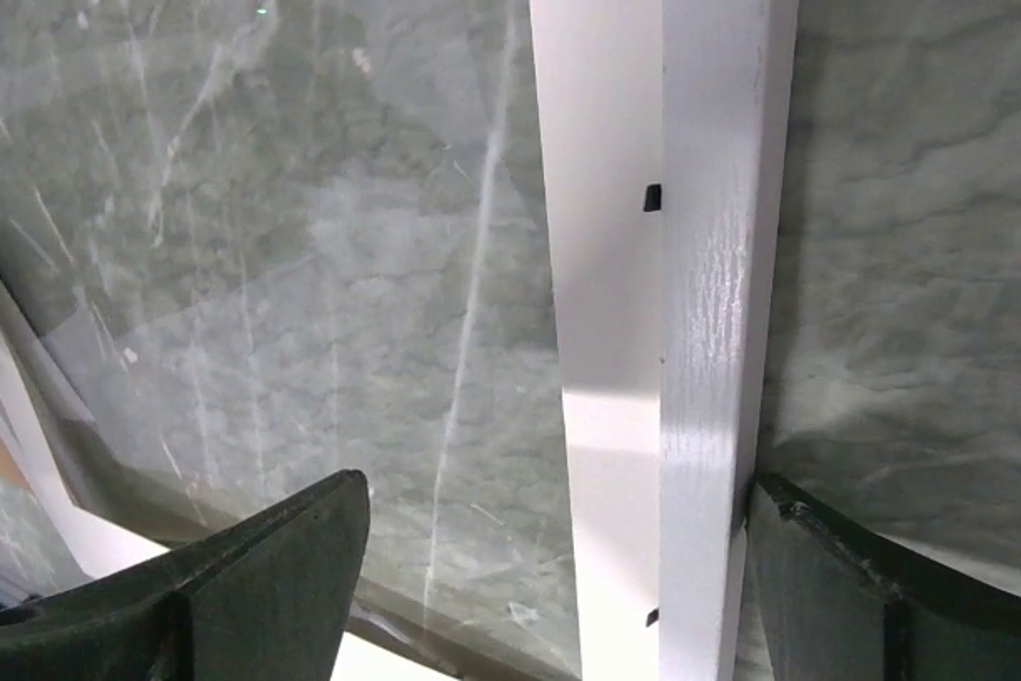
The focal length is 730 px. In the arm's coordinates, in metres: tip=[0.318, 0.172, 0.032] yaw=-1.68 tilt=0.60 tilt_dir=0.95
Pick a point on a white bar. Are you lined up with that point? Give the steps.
White bar: pixel (729, 37)
Where the gripper would land, going straight down: (598, 443)
Error right in the image: about 0.022 m
Error up in the image: about 0.084 m
Image right, in the arm's axes = (cos(yaw), sin(yaw)) = (cos(-1.68), sin(-1.68)) = (-0.109, -0.994)
Image up, in the arm's axes = (-sin(yaw), cos(yaw)) = (0.994, -0.109)
Move = error right * image right + error up * image up = 0.022 * (-0.109, -0.994) + 0.084 * (0.994, -0.109) = (0.081, -0.031) m
Goal = tip + move = (0.318, 0.172) + (0.081, -0.031) = (0.399, 0.141) m
Length of the move = sqrt(0.081^2 + (-0.031)^2) = 0.087 m
Lined up (within 0.02 m)? 0.087 >= 0.02, so no
